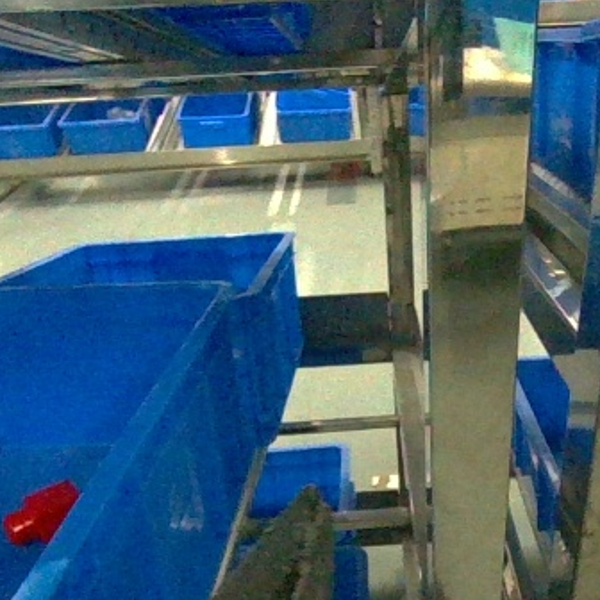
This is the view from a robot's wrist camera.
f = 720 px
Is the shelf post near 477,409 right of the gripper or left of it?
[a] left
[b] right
[b]
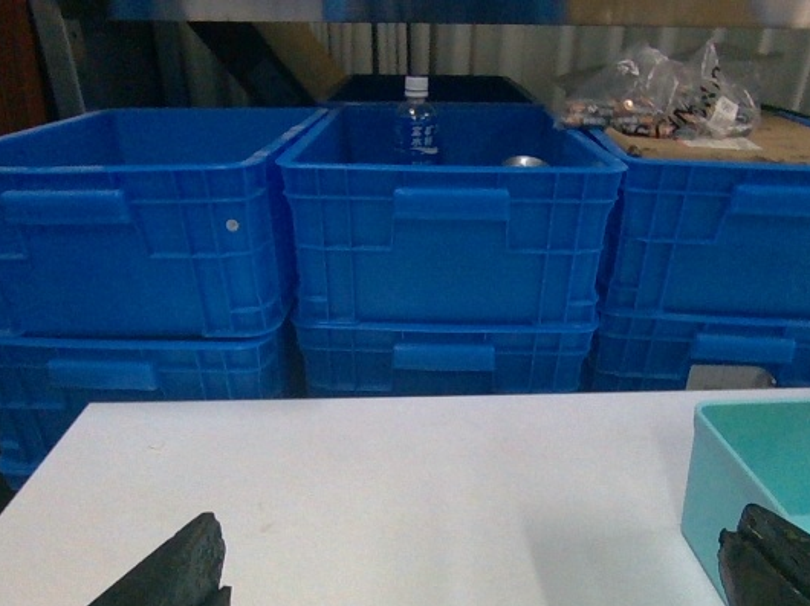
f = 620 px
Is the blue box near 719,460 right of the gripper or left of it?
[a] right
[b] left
[a]
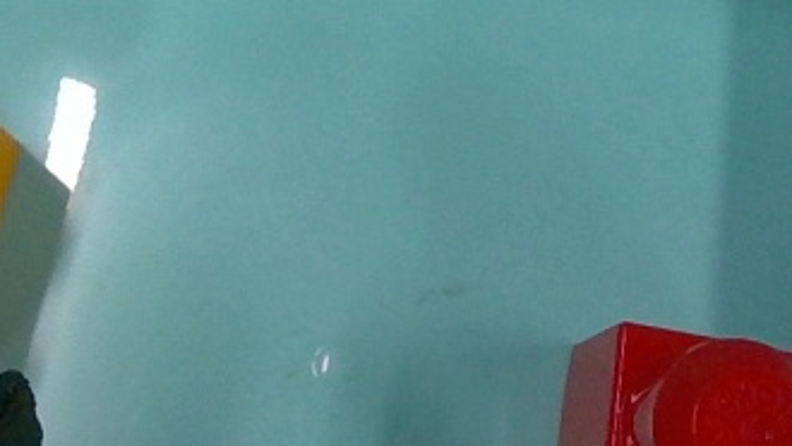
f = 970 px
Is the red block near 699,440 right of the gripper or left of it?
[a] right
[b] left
[a]
